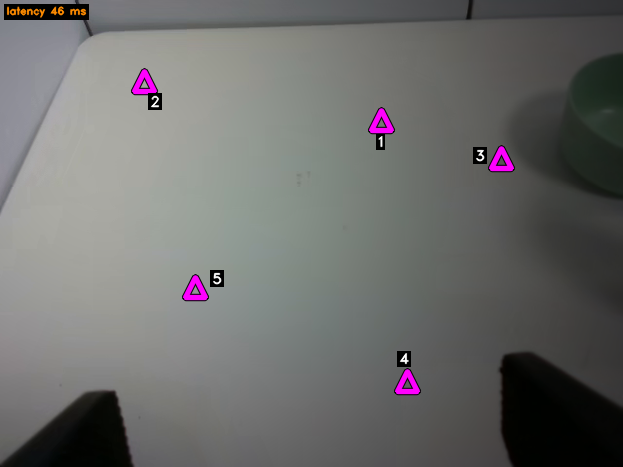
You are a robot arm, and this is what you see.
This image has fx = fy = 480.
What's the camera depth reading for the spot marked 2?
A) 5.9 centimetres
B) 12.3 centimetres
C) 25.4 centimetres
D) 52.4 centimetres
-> D
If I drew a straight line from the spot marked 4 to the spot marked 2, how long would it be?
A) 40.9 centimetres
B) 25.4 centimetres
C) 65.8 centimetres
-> A
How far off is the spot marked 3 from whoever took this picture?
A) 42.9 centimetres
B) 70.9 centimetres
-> A
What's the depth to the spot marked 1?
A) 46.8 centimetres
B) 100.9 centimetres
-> A
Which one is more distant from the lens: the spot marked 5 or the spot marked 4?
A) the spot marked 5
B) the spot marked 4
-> A
